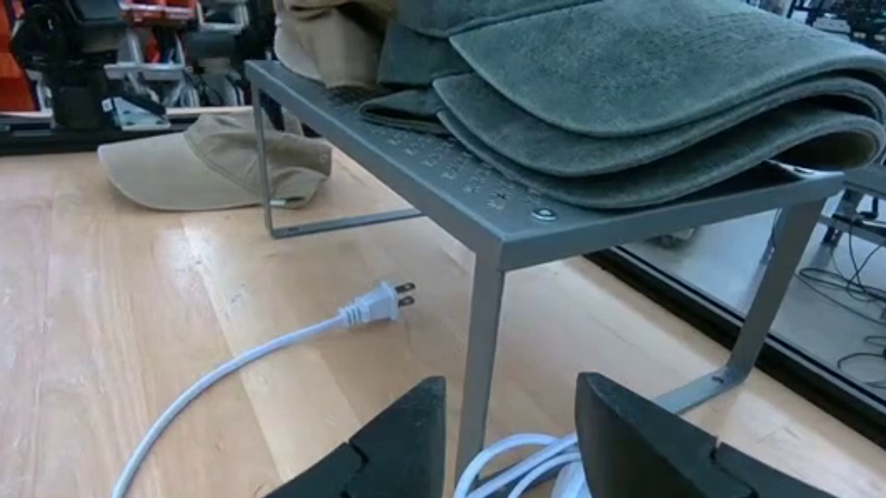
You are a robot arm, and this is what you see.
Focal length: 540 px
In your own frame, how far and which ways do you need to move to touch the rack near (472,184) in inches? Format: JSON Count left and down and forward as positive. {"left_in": 0, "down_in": -1, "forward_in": 5}
